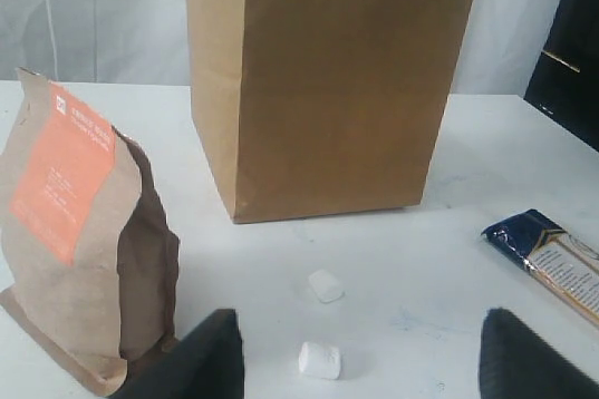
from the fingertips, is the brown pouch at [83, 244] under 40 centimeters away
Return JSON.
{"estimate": true}
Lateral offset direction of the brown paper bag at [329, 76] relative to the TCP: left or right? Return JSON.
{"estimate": "left"}
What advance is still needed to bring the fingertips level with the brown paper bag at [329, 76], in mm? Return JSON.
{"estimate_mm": 379}
